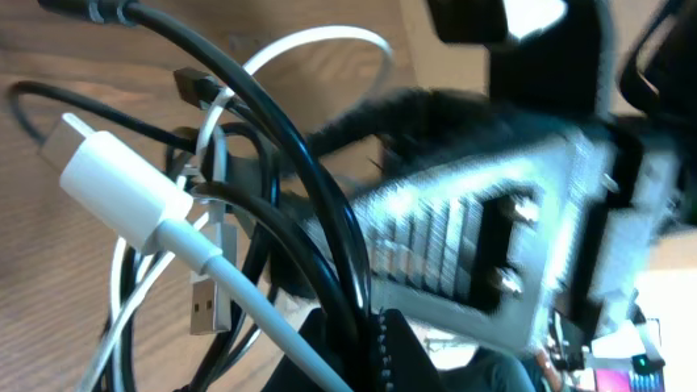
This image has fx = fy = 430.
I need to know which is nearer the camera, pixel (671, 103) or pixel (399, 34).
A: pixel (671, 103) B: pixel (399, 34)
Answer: A
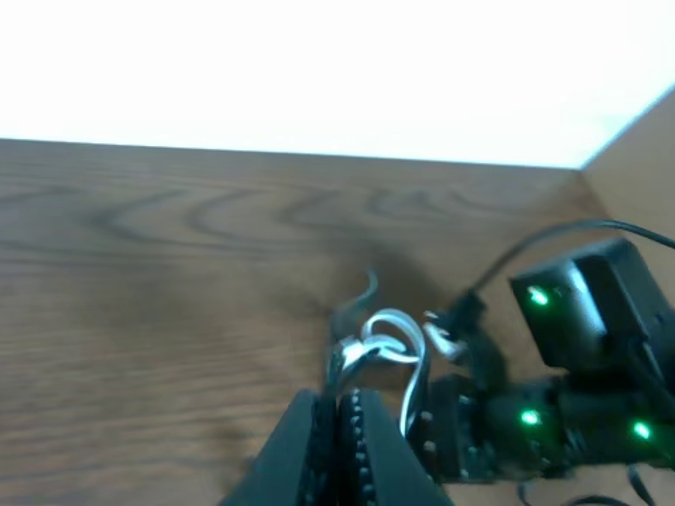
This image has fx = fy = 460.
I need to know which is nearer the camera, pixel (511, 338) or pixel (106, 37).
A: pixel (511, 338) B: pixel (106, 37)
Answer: B
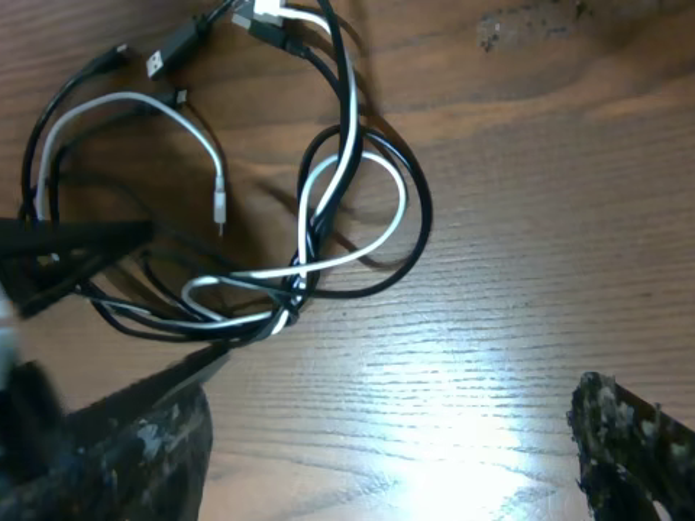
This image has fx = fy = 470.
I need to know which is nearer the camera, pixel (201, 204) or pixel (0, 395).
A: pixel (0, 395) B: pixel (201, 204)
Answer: A
